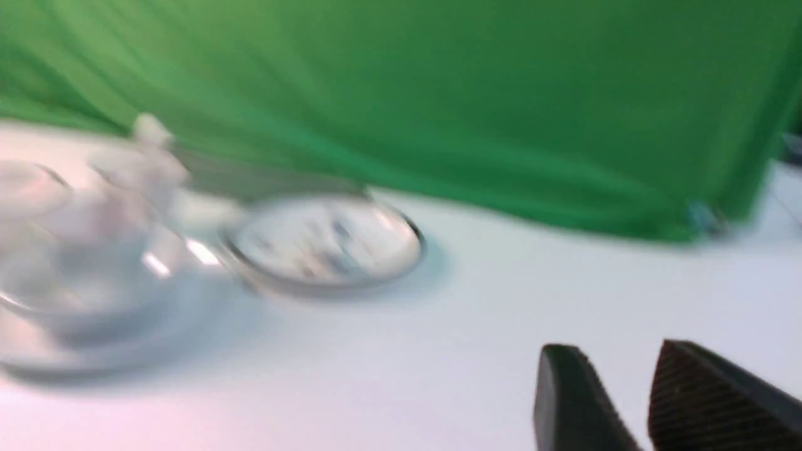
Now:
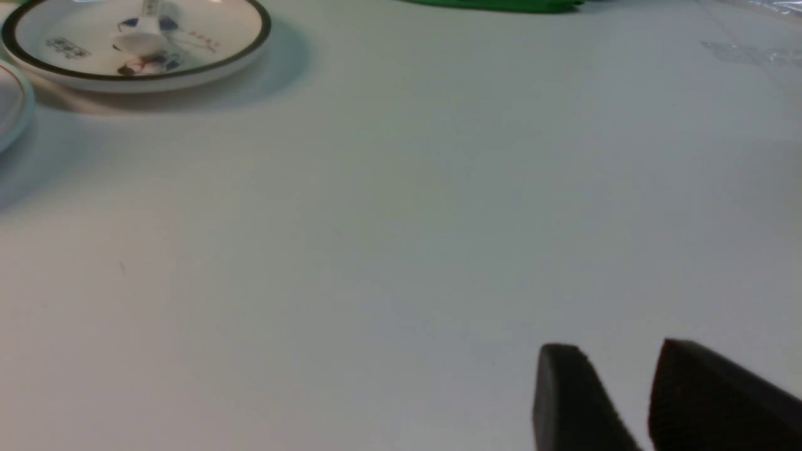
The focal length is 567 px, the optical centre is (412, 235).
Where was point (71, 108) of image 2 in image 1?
[264, 299]
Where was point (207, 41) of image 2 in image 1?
[371, 252]
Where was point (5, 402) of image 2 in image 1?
out of view
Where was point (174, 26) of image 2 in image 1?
[348, 236]
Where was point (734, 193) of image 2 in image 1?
out of view
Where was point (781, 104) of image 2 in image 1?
out of view
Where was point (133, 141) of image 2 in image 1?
[306, 335]
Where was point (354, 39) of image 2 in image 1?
[490, 259]
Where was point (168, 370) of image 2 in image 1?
out of view
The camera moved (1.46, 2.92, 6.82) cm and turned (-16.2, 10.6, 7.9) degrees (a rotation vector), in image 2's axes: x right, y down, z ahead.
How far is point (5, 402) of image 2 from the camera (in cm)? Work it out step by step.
Match in image 1: out of view, so can't triangulate
Estimated depth ≈ 22.4 cm
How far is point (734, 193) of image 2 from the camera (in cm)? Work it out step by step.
Match in image 1: out of view, so can't triangulate
Estimated depth ≈ 37.9 cm
